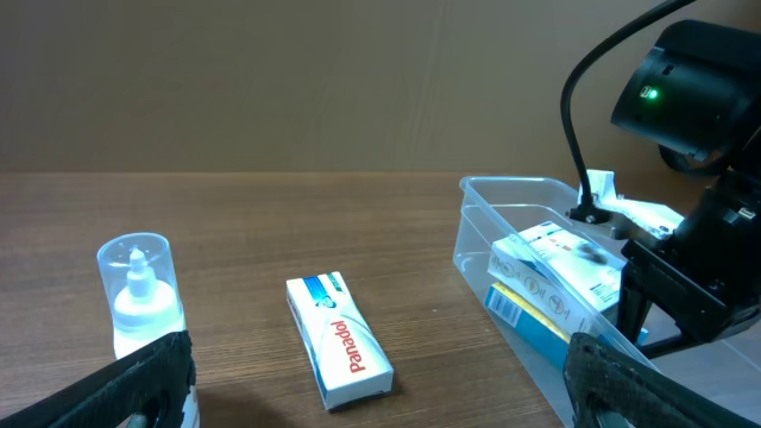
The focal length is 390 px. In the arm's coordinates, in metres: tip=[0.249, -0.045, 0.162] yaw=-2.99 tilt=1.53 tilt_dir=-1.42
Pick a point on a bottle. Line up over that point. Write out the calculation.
Bottle: pixel (136, 265)
Going straight down, the gripper lands: below the image
Error right in the image: about -0.114 m
Error up in the image: about 0.080 m
Image right, in the arm's axes = (cos(yaw), sin(yaw)) = (cos(-2.99), sin(-2.99)) = (-0.989, -0.151)
Image up, in the arm's axes = (-sin(yaw), cos(yaw)) = (0.151, -0.989)
Move = error right * image right + error up * image up = -0.114 * (-0.989, -0.151) + 0.080 * (0.151, -0.989) = (0.125, -0.062) m
Target = tip + move = (0.249, -0.045) + (0.125, -0.062) = (0.374, -0.107) m
Distance to move = sqrt(0.125^2 + (-0.062)^2) = 0.140 m
Lined up to begin with (within 0.02 m)? 0.140 >= 0.02, so no
